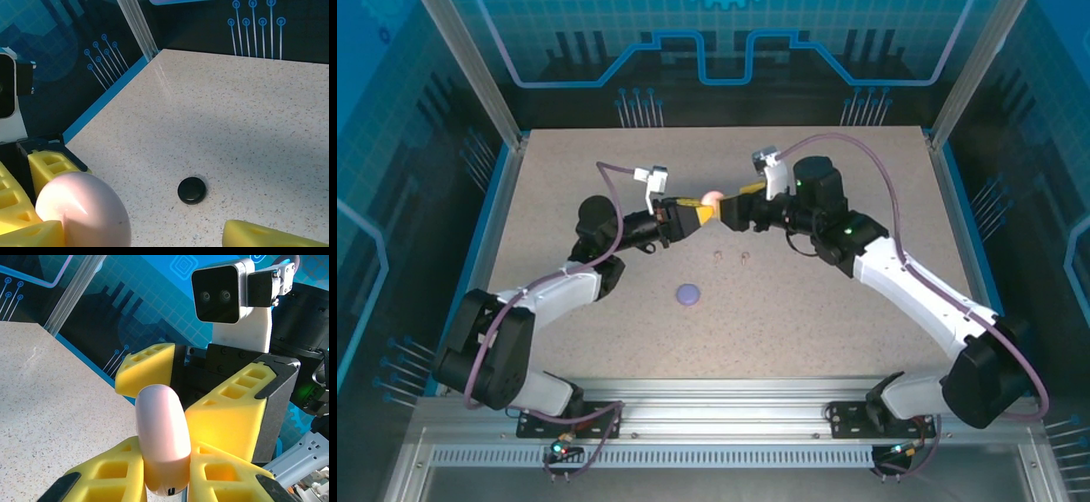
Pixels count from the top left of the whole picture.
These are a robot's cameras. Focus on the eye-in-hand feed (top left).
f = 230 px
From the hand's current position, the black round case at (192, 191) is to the right.
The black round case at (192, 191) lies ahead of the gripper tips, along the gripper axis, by 0.248 m.
